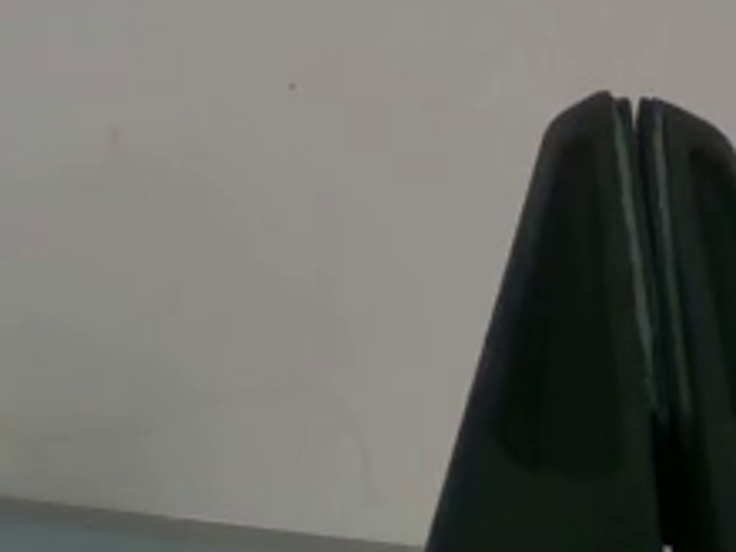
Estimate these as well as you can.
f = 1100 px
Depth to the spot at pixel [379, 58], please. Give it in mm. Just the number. 400
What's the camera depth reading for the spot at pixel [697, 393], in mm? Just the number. 79
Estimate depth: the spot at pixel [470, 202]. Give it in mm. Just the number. 355
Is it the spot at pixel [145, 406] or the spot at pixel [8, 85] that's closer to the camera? spot at pixel [145, 406]
